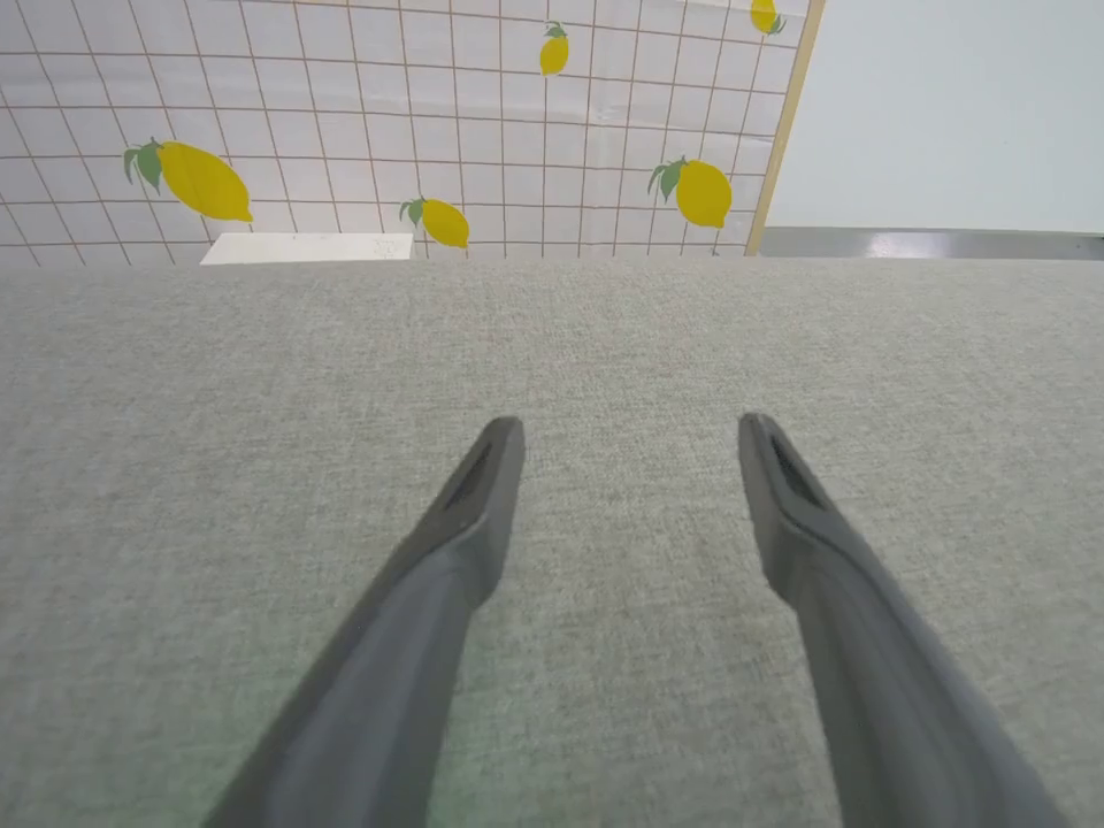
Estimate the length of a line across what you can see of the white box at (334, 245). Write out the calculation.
True span ~ 22.9 cm
Edge pixels: (209, 249), (412, 244)
Span in the image = sqrt((412 - 209)**2 + (249 - 244)**2) = 203 px
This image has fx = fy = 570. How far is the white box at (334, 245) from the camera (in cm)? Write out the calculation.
Distance from the camera = focal length * true span / span in the image = 570 * 22.9 / 203 = 64.3 cm
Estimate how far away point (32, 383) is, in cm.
16.0
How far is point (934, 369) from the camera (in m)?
0.198
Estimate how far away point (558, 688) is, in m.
0.104
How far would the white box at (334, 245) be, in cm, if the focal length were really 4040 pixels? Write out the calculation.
Distance from the camera = focal length * true span / span in the image = 4040 * 22.9 / 203 = 455.7 cm
